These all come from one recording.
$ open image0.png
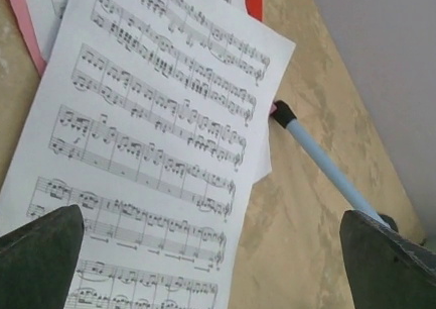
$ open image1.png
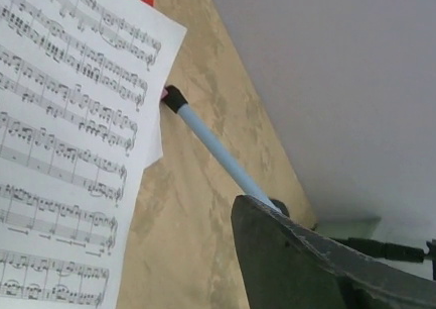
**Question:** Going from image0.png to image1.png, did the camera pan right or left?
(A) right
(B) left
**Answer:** A

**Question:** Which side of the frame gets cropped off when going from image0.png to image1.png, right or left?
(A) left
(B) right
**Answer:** A

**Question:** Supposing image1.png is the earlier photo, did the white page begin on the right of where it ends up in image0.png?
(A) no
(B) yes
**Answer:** A

